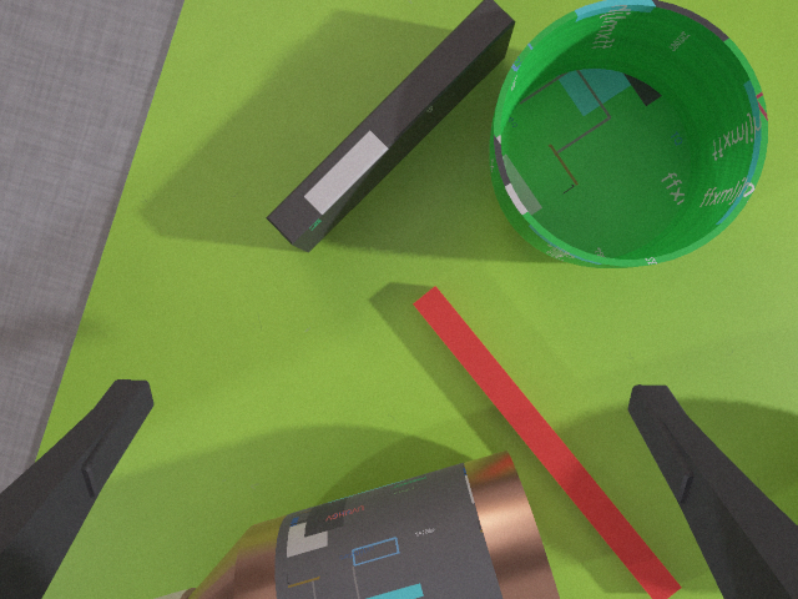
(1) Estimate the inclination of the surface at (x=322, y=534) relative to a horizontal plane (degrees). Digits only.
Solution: 60
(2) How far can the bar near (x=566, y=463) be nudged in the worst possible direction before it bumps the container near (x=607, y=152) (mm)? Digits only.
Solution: 35
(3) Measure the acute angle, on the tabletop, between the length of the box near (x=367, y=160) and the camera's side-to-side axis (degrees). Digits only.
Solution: 45
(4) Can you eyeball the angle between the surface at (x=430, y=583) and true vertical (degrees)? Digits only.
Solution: 75
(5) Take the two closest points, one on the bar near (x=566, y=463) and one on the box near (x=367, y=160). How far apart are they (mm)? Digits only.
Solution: 42
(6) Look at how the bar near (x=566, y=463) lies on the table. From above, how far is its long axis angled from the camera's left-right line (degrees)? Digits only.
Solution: 51
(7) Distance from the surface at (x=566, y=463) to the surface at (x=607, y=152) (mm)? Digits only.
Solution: 114
